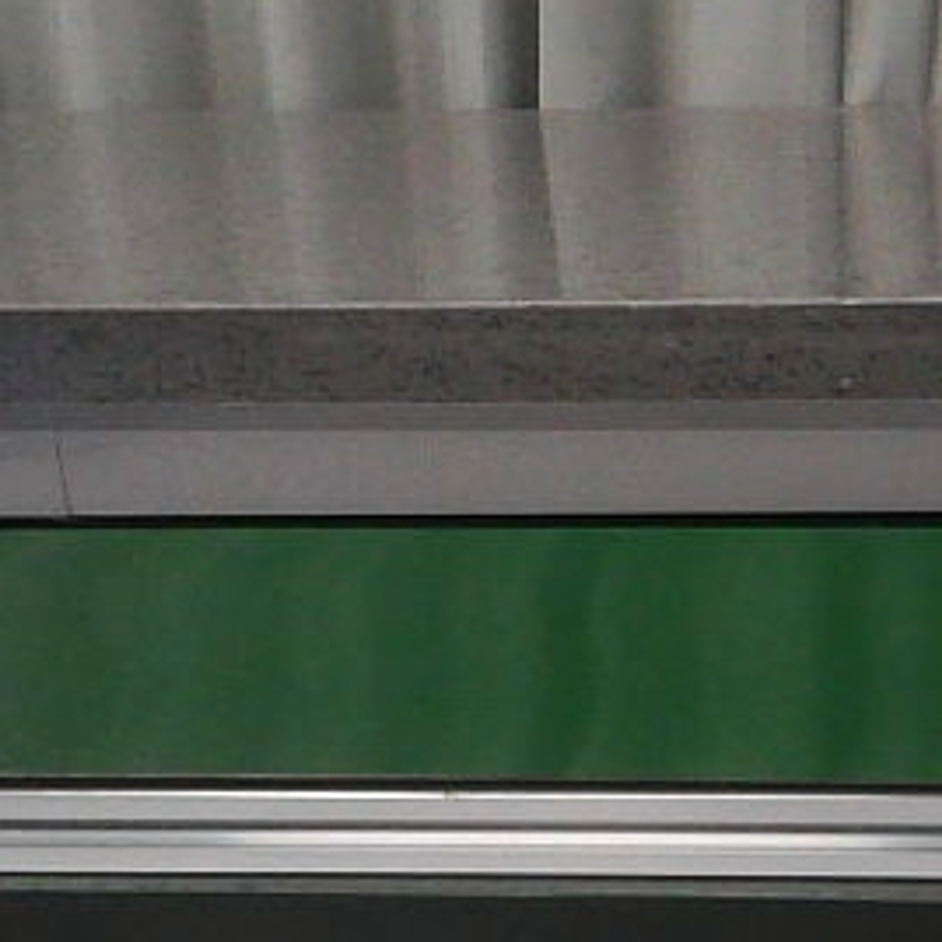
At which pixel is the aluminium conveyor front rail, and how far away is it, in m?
(173, 838), 0.369 m
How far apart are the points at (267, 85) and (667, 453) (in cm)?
73.3
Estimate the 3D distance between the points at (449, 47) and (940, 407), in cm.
73.1
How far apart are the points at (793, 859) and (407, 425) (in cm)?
37.8
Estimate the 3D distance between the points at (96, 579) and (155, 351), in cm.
22.8
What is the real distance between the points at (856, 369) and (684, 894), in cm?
28.1
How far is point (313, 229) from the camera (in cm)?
127.8
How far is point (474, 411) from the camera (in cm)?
68.3
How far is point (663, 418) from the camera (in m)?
0.684
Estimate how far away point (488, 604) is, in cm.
44.3
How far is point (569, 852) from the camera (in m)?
0.366
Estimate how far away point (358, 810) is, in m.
0.365
